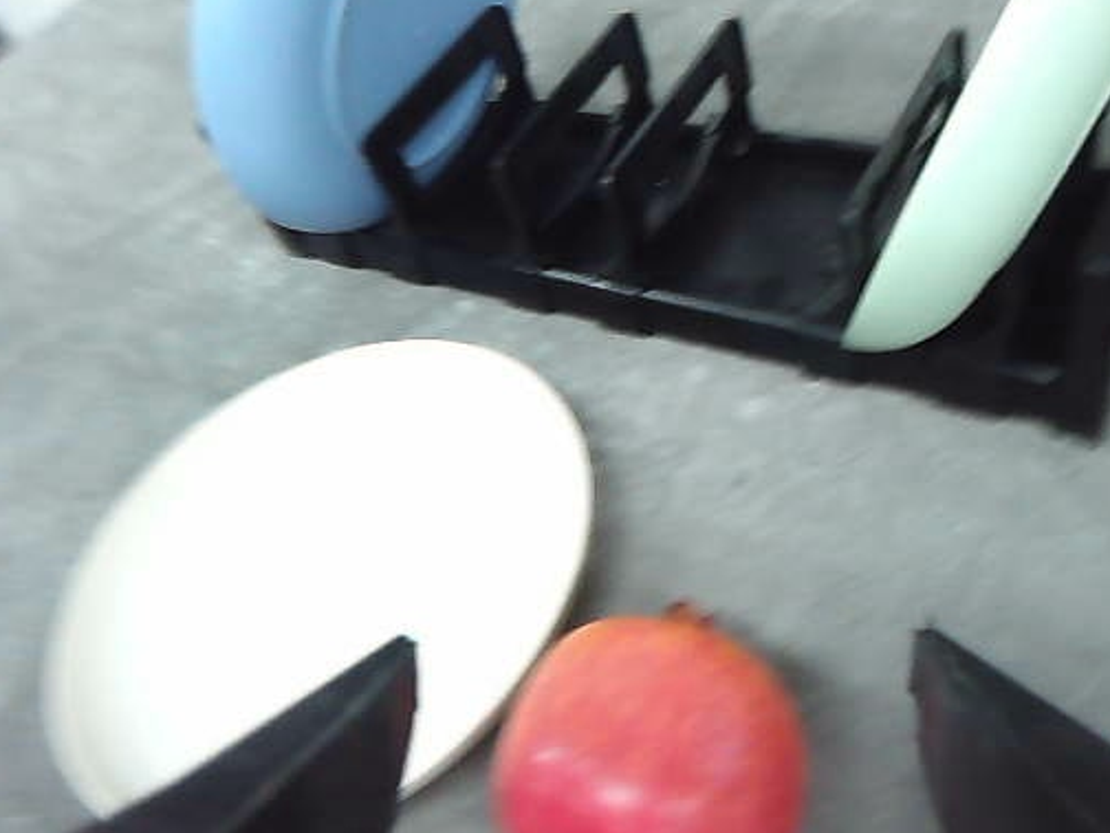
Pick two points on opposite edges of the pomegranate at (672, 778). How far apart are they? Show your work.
Actual size ≈ 7.7 cm
Edge pixels: (493, 807), (806, 757)
Size in the image = √((806 − 493)² + (807 − 757)²) = 317 px
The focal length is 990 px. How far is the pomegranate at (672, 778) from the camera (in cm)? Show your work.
Depth = focal length × actual size ÷ size in the image = 990 × 7.7 ÷ 317 = 24.0 cm
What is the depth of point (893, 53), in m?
0.479
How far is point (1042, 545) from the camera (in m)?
0.304
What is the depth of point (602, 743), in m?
0.227
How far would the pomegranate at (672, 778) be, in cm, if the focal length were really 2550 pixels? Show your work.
Depth = focal length × actual size ÷ size in the image = 2550 × 7.7 ÷ 317 = 61.9 cm
